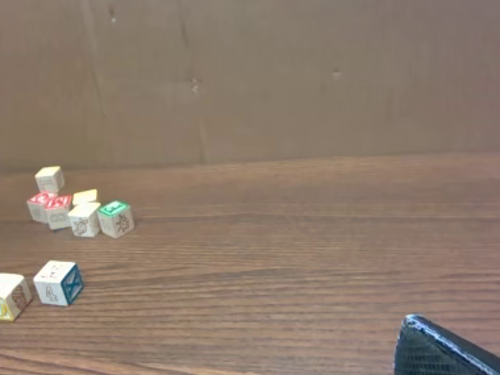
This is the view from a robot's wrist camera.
(1) If this image were mirrored top-to-bottom, would the cube at <116, 213> then be to the left or right of the block at <4, 295>?
A. left B. right
Solution: B
(2) Would shifting the gripper slightly rightward, as seen by the camera, bring it nearer to the block at <4, 295>?
A. no B. yes
Solution: A
